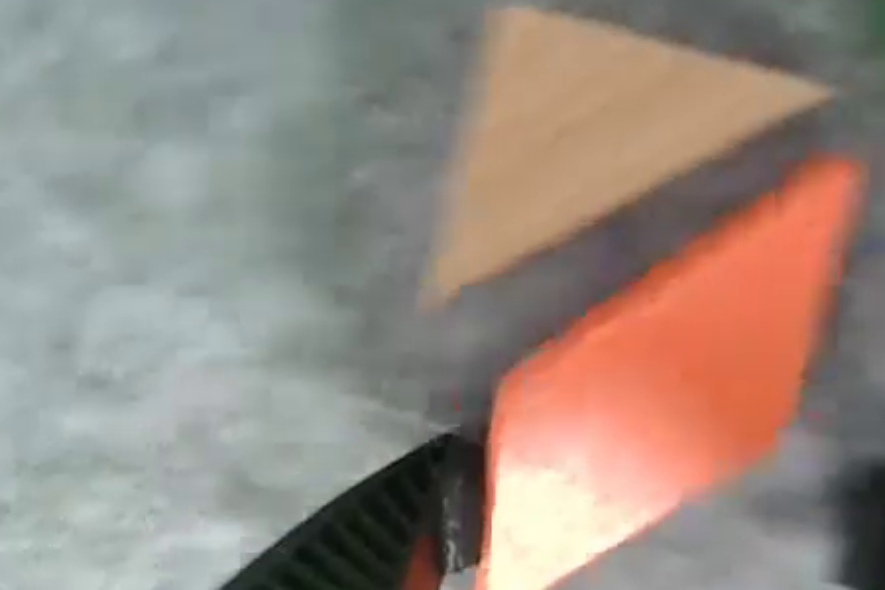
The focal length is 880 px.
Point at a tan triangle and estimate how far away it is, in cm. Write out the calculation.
Pixel: (583, 140)
Opposite edges: (531, 7), (632, 200)
Size in the image = √((632 - 531)² + (200 - 7)²) = 218 px
True size ≈ 2.4 cm
Depth = focal length · true size / size in the image = 880 · 2.4 / 218 = 9.7 cm
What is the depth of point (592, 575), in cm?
12.2
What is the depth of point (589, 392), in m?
0.101
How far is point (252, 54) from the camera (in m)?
0.102
